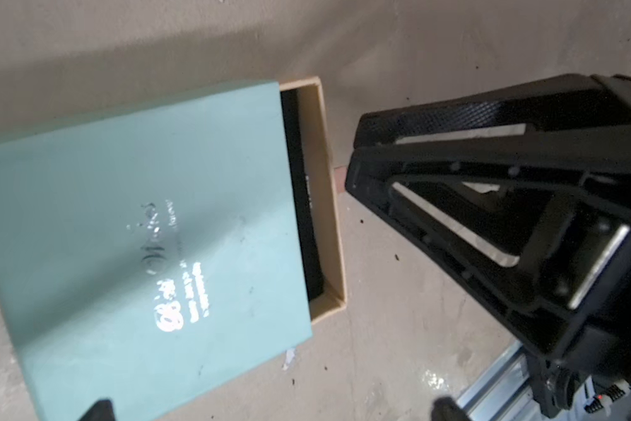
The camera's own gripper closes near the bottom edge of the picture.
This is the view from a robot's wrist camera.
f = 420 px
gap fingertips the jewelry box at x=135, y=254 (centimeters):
5.7
